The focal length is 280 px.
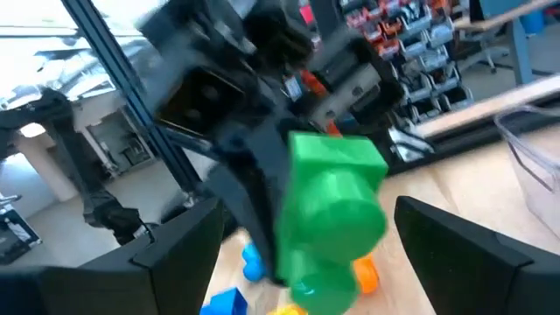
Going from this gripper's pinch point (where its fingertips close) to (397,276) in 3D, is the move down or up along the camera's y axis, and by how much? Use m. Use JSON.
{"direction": "down", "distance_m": 0.110}

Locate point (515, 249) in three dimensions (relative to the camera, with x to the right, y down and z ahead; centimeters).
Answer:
(5.3, 2.0, 6.3)

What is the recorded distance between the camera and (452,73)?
1820mm

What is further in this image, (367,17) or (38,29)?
(38,29)

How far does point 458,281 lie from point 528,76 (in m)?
2.572

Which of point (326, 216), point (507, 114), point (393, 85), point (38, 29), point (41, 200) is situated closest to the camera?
point (326, 216)

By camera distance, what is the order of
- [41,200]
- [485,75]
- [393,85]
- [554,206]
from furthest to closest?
[41,200]
[485,75]
[554,206]
[393,85]

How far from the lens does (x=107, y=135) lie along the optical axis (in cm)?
427.1

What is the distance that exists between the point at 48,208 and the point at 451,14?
581.1 centimetres

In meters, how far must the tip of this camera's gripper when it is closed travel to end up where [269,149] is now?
0.054

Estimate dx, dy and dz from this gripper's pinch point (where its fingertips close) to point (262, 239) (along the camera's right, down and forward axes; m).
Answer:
(-0.020, 0.021, 0.030)

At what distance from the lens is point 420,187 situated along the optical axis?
1.399ft

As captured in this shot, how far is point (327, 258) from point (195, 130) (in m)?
0.118

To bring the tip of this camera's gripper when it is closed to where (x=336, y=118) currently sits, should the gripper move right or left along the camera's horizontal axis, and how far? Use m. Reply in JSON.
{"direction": "right", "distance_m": 0.022}

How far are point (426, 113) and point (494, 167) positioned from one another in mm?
1775

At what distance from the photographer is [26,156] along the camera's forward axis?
13.837 feet

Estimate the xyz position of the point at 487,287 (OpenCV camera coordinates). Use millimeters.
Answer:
(47, 29, 63)

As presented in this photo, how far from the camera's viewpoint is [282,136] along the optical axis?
0.152 meters

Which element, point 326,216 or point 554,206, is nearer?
point 326,216

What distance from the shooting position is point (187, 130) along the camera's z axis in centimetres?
17.4

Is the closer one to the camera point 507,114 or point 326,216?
point 326,216

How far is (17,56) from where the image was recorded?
3486 mm

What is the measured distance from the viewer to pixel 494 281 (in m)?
0.061

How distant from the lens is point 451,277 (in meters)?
0.075

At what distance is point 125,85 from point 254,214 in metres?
0.468

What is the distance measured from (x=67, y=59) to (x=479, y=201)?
4.942 meters

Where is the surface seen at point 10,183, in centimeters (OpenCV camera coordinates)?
(-394.2, 35.3, 405.7)
